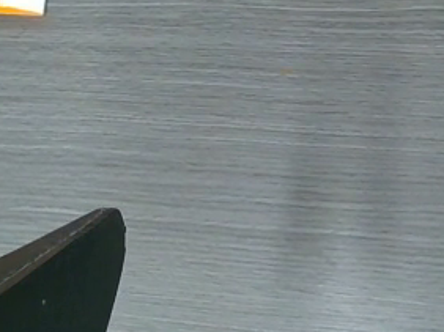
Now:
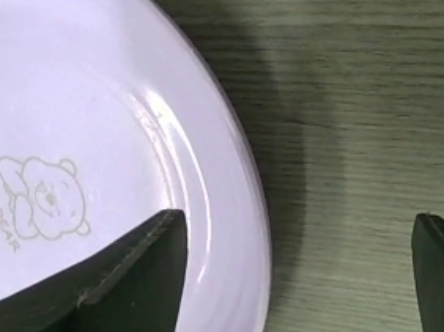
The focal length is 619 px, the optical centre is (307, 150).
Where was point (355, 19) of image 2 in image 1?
[340, 232]
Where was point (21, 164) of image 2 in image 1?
hidden
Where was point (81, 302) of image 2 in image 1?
on the gripper
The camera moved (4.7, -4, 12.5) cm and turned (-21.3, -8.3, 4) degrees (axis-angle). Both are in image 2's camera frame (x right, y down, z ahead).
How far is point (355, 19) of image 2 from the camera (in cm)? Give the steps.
Same point in image 1: (340, 232)
Lens distortion: small
Without the rotation = (340, 232) rotated by (21.3, 8.3, -4) degrees = (432, -8)
Parallax in x = 432 - 355 = 77 px
Pixels from centre = 432 - 307 = 125 px
Depth = (focal length * move right - pixels from centre * move ahead) / parallax = (619 * 4.7 - 125 * 12.5) / 77 = (2909.3 - 1562.5) / 77 = 1346.8 / 77 = 17.5 cm
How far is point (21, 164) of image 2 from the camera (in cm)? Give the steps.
Same point in image 1: hidden, so can't triangulate
Estimated depth ~ 22.5 cm
